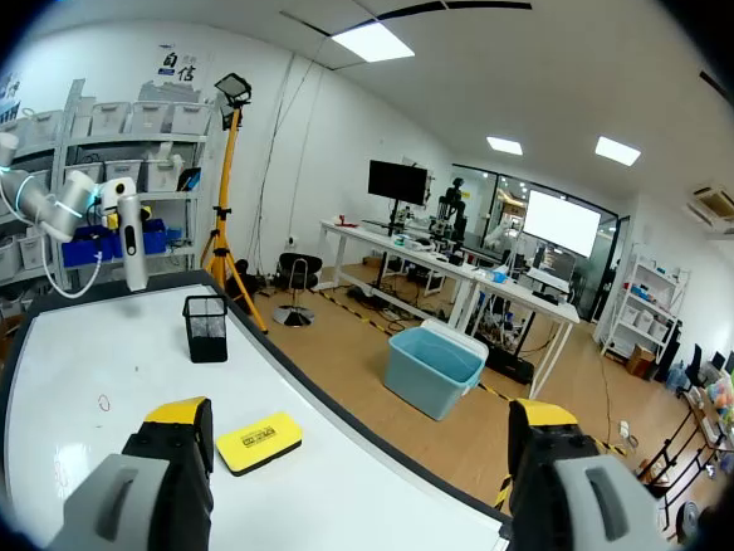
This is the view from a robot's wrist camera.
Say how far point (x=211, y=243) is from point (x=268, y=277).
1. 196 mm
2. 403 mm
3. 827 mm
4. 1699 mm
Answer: 3.
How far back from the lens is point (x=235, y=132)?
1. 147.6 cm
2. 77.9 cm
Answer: 1.
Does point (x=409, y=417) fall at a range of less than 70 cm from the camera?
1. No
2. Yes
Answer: 1.
